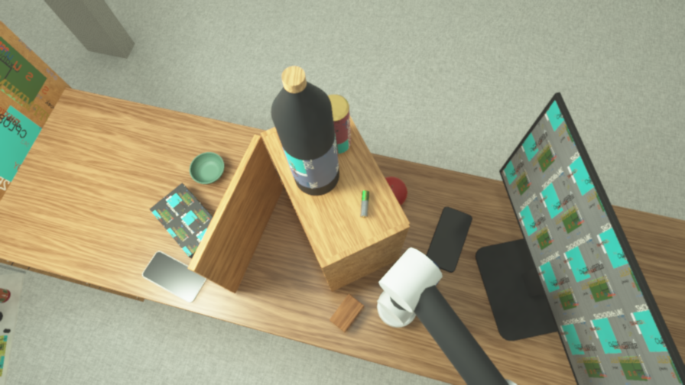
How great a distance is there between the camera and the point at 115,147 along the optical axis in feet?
3.929

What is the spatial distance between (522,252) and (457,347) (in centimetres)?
47.5

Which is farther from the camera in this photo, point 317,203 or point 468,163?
point 468,163

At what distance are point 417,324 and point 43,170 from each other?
3.502 ft

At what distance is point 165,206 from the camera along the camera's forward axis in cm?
108.4

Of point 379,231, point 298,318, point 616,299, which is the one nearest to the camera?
point 616,299

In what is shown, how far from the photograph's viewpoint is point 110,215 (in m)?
1.124

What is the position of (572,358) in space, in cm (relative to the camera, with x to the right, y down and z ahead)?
(44.1, 31.8, 82.9)

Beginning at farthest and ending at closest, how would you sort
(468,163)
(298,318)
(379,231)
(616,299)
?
(468,163), (298,318), (379,231), (616,299)

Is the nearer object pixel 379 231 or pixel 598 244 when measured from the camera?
pixel 598 244

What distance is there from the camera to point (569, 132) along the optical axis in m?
0.694

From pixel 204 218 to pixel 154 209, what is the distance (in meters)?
0.133

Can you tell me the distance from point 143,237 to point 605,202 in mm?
1010

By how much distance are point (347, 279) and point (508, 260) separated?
390 millimetres

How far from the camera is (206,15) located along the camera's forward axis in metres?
2.585

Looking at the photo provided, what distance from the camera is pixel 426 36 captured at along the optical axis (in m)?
2.464

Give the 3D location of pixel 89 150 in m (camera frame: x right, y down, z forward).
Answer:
(-0.698, -0.115, 1.197)

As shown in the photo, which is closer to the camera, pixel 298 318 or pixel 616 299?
pixel 616 299

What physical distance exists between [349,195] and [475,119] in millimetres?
1636

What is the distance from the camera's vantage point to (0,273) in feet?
6.743

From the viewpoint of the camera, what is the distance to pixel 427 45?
2.440 meters

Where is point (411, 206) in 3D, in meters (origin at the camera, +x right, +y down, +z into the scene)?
(0.176, 0.036, 1.100)

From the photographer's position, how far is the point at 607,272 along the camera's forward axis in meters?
0.667
